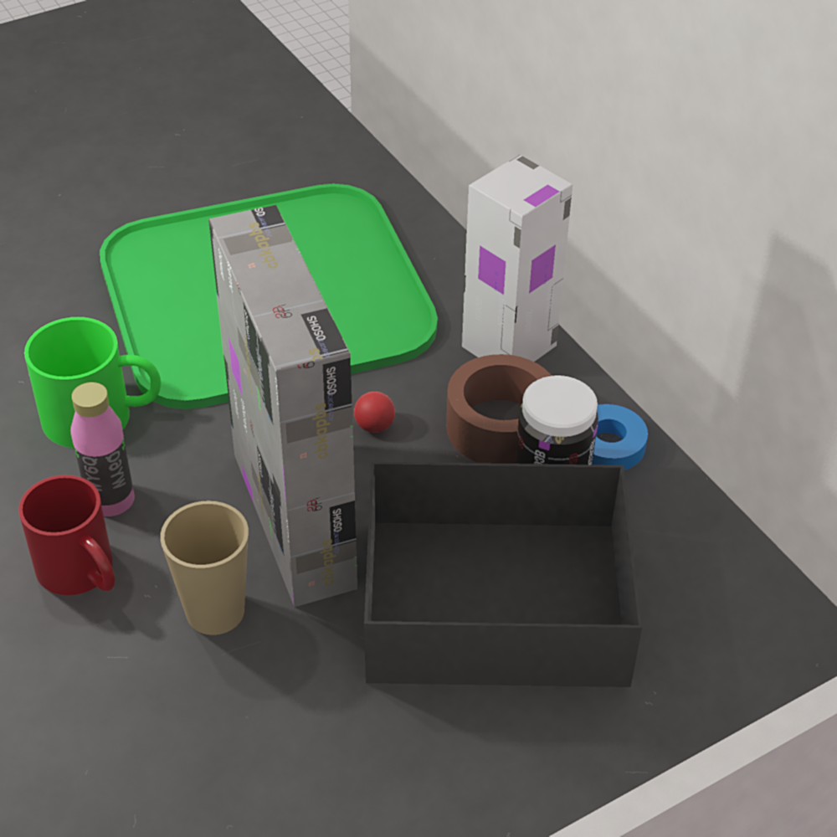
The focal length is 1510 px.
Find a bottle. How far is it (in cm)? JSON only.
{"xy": [101, 448], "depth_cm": 132.2}
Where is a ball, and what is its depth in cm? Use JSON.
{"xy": [374, 412], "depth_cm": 143.6}
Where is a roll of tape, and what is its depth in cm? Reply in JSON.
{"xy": [623, 428], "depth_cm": 145.1}
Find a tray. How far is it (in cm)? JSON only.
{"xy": [182, 293], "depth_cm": 160.2}
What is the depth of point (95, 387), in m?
1.311
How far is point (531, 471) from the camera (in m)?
1.328
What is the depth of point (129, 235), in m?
1.670
